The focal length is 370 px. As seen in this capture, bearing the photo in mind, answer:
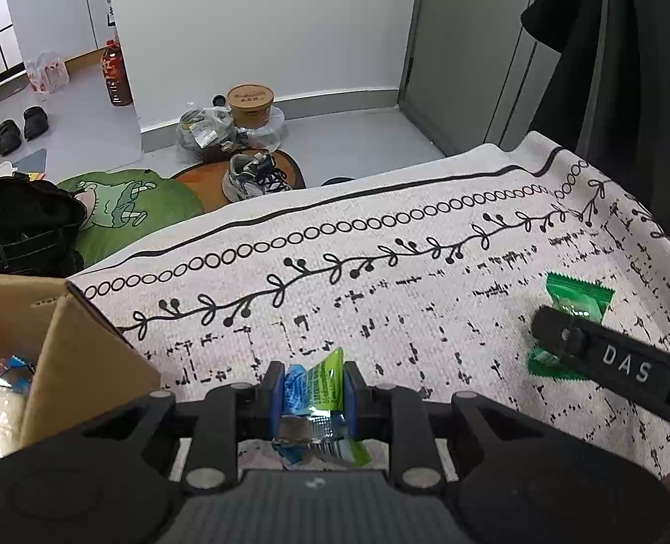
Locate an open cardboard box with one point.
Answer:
(69, 348)

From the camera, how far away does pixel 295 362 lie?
7.31 inches

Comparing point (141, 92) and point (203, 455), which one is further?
point (141, 92)

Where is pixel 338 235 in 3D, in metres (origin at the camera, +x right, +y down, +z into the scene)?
(0.003, -0.023, 0.230)

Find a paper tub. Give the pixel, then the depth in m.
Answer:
[250, 103], 0.930 m

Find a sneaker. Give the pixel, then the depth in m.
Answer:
[252,175], 0.791 m

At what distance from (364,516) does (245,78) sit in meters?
1.208

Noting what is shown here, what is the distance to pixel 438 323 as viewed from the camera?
19.5 cm

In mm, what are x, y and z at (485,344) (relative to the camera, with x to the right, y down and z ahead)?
(83, 40, 189)

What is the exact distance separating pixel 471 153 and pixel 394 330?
20.4 cm

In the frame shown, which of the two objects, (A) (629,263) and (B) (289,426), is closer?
(B) (289,426)

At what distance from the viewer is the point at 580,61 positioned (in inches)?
12.80

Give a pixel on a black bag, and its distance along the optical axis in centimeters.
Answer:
[10,229], 59.9 centimeters

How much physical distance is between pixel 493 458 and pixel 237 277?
0.584ft

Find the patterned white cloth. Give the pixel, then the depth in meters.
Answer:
[367,259], 0.219 meters

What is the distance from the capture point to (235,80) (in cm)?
101.7

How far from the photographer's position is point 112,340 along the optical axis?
120 mm

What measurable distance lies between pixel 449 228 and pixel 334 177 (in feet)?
2.692

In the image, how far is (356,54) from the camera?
108.5 cm

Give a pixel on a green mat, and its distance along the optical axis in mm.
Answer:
(133,205), 876 mm

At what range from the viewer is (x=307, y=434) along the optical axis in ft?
0.400

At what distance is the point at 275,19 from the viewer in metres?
0.896

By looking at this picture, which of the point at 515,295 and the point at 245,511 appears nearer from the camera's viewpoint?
the point at 245,511
